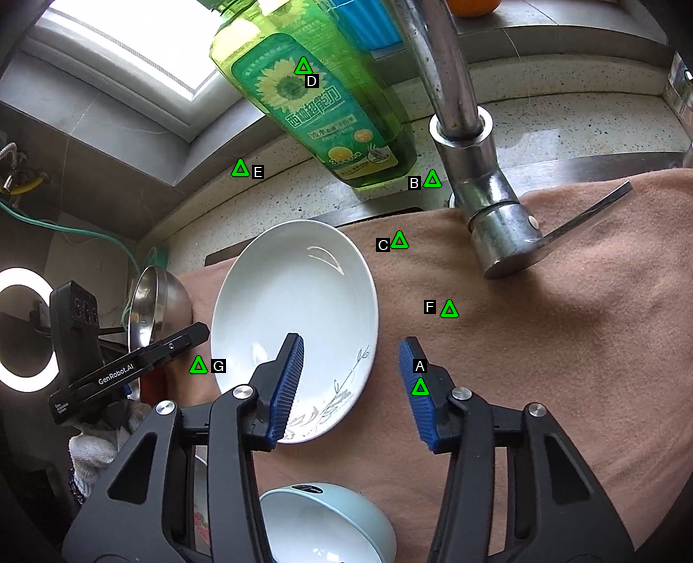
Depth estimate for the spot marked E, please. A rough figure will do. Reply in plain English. The depth is 33 centimeters.
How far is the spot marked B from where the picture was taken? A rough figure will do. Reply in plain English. The camera is 23 centimeters from the spot marked B.
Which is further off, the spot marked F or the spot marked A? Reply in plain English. The spot marked F is more distant.
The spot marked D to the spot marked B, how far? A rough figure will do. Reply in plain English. It's about 16 centimeters.
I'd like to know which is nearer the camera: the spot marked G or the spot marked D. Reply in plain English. It's the spot marked D.
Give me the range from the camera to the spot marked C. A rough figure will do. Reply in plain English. It's 19 centimeters away.
